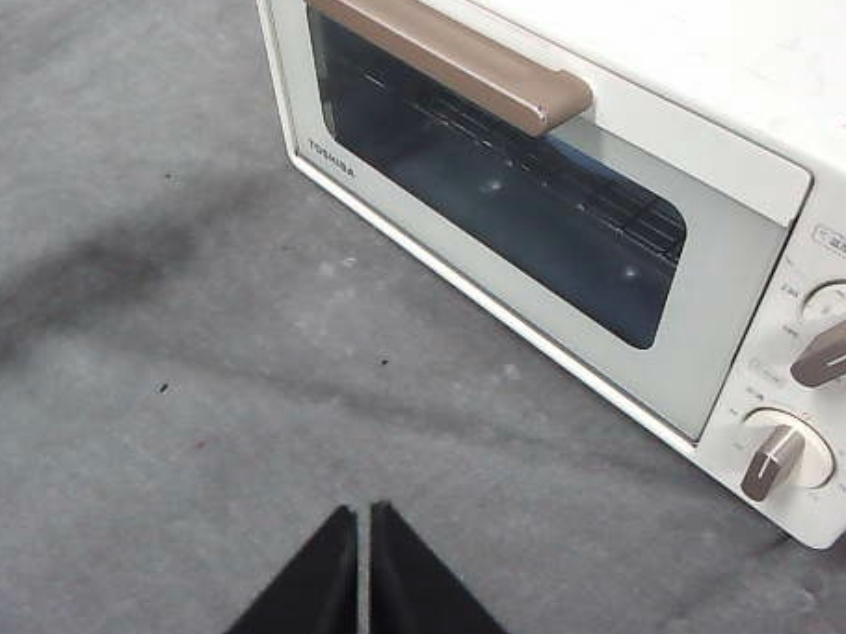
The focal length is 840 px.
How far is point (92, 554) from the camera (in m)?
0.408
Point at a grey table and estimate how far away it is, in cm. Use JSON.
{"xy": [86, 356], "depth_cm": 48.4}
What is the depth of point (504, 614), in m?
0.374
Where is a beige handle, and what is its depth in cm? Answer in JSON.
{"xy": [441, 45], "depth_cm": 32.3}
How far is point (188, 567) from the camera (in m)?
0.400
